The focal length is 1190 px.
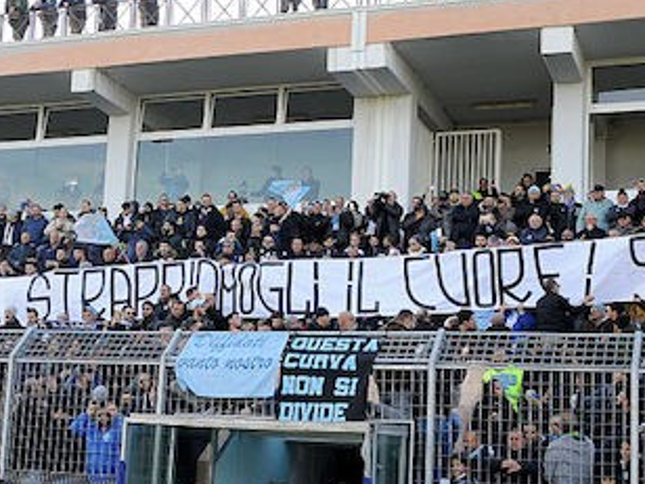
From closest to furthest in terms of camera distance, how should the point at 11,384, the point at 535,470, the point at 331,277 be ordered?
the point at 535,470 < the point at 11,384 < the point at 331,277

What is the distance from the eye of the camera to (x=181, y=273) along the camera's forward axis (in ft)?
56.8

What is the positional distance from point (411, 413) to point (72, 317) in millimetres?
7343

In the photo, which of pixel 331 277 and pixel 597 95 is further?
pixel 597 95

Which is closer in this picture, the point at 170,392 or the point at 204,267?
the point at 170,392

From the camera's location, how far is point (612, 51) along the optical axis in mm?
22093

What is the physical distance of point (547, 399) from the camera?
38.6 ft

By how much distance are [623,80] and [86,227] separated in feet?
33.1

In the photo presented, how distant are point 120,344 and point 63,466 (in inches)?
60.0

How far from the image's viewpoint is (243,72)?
78.7 ft

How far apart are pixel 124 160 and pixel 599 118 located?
31.3ft

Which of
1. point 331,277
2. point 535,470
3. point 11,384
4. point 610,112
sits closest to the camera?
point 535,470

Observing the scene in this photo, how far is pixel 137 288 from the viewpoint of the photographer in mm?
17503

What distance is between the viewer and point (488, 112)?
83.1 ft

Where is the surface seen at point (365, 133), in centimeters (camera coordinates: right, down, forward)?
(81, -209, 2337)

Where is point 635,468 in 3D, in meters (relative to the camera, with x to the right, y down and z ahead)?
(2.92, 2.12, 11.38)

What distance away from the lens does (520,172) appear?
1005 inches

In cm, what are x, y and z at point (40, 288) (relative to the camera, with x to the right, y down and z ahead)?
(-430, 69, 1794)

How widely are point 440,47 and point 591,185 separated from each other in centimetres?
370

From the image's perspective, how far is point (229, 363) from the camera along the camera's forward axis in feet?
41.5

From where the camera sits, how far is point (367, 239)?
18340 mm

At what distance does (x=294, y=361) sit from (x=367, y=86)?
11379 millimetres

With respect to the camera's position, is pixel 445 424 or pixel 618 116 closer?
pixel 445 424
